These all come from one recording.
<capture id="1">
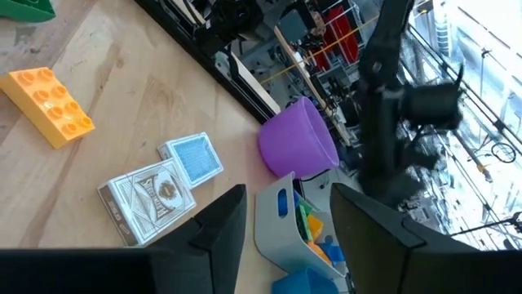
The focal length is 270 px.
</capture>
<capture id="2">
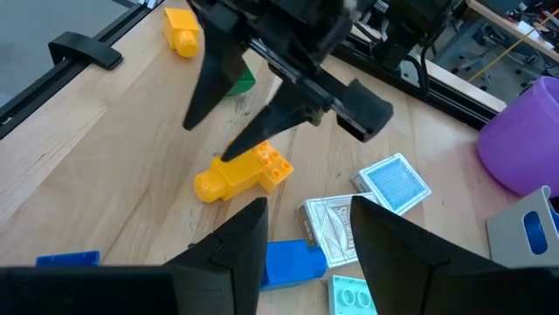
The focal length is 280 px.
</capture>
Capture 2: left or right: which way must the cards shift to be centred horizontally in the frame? Left.
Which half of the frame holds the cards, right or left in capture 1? Left.
